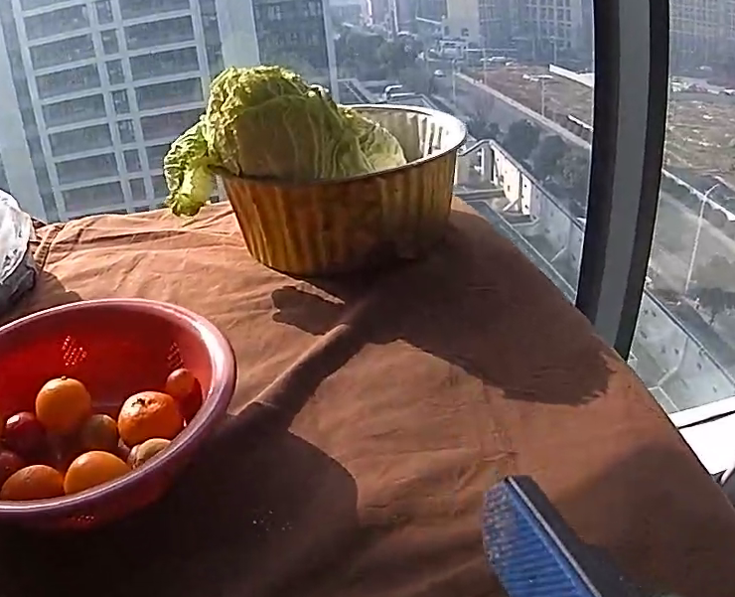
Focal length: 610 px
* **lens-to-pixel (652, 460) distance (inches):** 12
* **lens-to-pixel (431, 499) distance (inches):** 12
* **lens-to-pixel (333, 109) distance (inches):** 18
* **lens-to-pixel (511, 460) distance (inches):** 13
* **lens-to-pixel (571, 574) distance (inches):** 3
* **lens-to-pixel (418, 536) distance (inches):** 11
